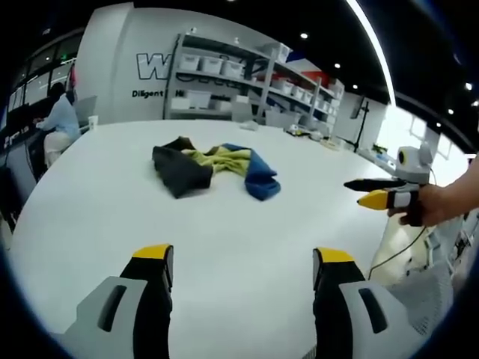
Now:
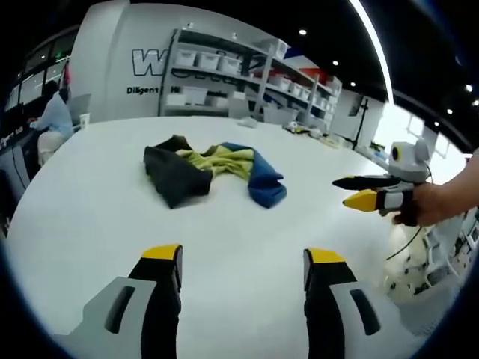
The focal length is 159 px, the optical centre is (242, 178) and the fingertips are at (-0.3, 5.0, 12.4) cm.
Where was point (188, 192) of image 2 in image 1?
[191, 185]
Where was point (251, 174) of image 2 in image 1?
[248, 171]
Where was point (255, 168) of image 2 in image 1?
[251, 165]
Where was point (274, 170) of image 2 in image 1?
[268, 168]
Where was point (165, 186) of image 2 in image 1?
[171, 180]
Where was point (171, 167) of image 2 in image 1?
[176, 164]
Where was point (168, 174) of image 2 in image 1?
[174, 170]
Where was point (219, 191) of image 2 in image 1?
[219, 186]
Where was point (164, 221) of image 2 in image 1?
[168, 213]
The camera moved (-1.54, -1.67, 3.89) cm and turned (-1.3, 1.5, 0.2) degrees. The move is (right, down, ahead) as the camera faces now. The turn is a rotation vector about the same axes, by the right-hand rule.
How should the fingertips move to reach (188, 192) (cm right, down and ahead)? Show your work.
In image 1: (191, 185)
Lens distortion: too large to triangulate
Depth by eye: about 26.0 cm
Right of the camera: about -9.2 cm
Down from the camera: about 2.3 cm
From the fingertips = (right, down, depth) - fingertips = (-9.2, 2.3, 26.0) - (-0.3, 5.0, 12.4) = (-8.9, -2.7, 13.6) cm
Between the fingers? no
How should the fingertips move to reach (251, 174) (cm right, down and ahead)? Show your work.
In image 1: (248, 171)
Lens distortion: small
Without the rotation = (248, 171) rotated by (1.3, -1.5, -0.2) degrees = (244, 167)
Disparity in x = 244 - 251 = -7 px, too small to triangulate
Depth by eye: about 33.8 cm
Right of the camera = (x - centre x) * depth / focal length = (251 - 242) * 33.8 / 159 = 1.9 cm
Down from the camera = (y - centre y) * depth / focal length = (174 - 178) * 33.8 / 159 = -0.9 cm
From the fingertips = (right, down, depth) - fingertips = (1.9, -0.9, 33.8) - (-0.3, 5.0, 12.4) = (2.2, -5.9, 21.4) cm
Between the fingers? no
